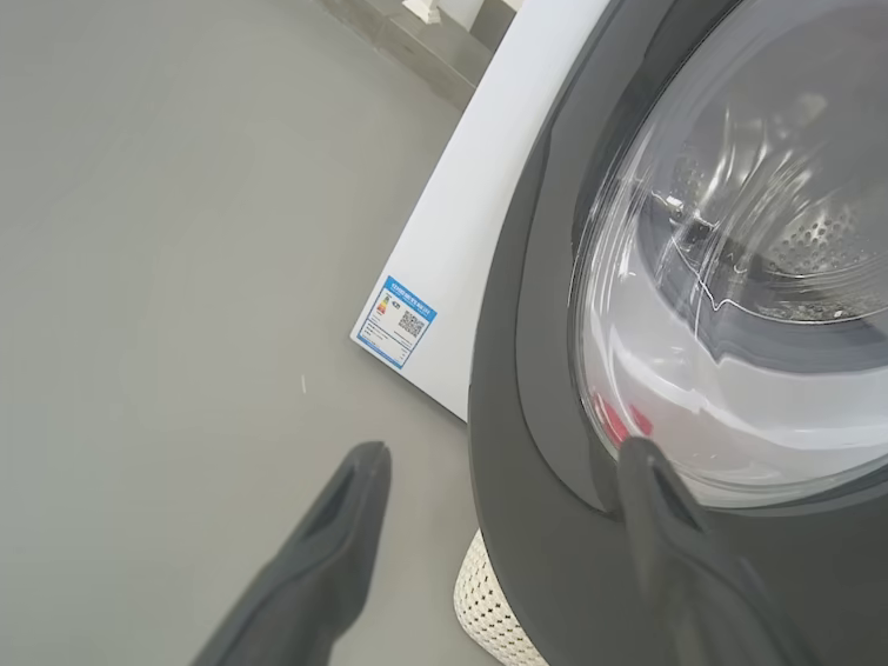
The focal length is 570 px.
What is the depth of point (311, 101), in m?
1.072
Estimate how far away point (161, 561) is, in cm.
52.1
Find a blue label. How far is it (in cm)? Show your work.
Position in the image: (396, 324)
Edge pixels: (368, 308), (421, 339)
Apparent size = √((421 - 368)² + (339 - 308)²) = 61 px
Actual size ≈ 7.6 cm
Distance from the camera = focal length · actual size / apparent size = 570 · 7.6 / 61 = 71.0 cm
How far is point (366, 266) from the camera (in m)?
0.884
